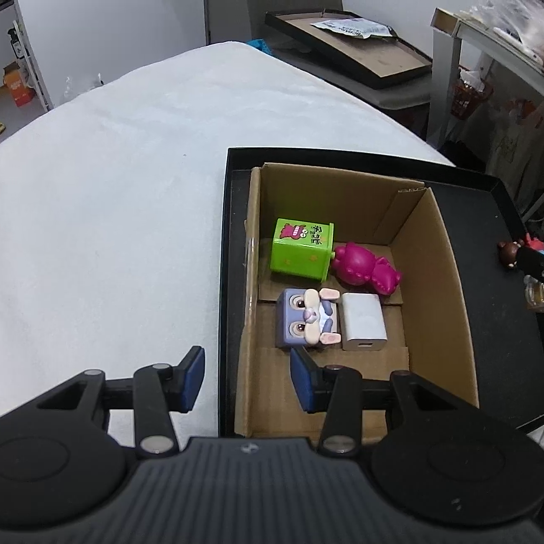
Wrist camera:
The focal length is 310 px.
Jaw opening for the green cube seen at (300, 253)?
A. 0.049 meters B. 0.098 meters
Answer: A
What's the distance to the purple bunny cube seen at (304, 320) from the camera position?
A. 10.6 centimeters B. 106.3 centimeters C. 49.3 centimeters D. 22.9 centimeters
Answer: D
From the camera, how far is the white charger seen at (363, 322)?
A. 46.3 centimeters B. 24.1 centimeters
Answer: B
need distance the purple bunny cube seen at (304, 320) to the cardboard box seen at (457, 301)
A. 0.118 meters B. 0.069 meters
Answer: A
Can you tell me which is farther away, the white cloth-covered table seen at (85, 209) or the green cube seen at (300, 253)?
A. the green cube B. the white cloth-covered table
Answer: B
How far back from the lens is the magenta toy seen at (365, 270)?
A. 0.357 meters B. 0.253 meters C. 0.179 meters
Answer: B
